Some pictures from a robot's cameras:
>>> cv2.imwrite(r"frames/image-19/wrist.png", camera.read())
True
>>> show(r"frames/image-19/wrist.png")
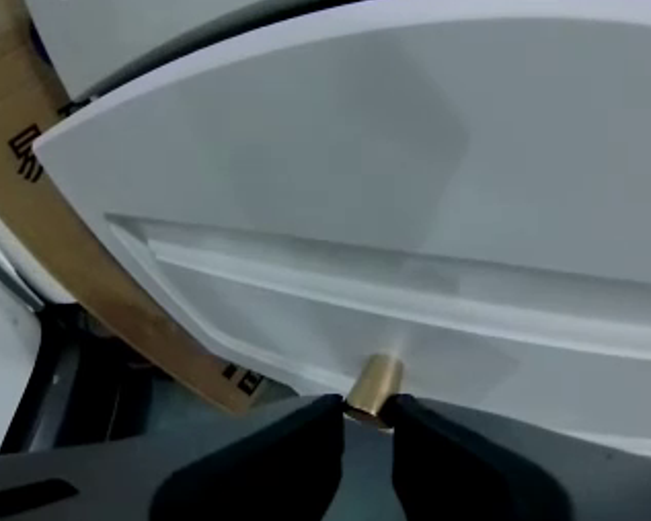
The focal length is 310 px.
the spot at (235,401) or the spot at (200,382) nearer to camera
spot at (200,382)

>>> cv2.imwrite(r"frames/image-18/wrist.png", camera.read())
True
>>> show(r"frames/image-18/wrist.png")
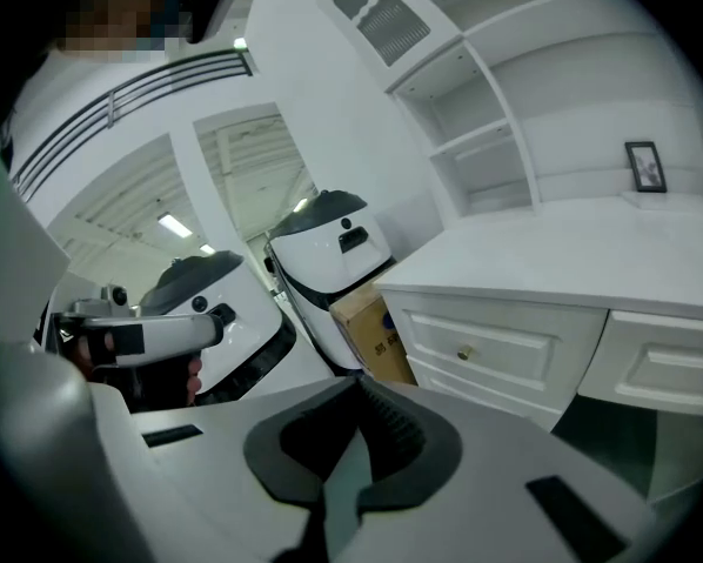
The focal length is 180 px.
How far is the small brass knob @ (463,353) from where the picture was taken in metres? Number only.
0.273

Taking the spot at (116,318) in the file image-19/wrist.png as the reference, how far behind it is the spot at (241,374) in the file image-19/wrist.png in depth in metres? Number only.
0.186

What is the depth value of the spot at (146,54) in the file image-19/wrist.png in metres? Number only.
0.112

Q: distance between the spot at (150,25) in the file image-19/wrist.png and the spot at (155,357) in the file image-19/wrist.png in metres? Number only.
0.386

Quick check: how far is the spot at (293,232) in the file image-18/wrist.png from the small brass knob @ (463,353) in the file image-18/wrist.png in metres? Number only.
0.761

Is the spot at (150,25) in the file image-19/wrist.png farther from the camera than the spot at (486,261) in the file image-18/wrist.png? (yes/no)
No

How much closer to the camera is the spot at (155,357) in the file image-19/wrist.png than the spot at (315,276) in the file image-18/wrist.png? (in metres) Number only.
0.423

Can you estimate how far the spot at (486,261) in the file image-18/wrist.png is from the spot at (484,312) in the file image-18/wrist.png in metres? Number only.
0.099

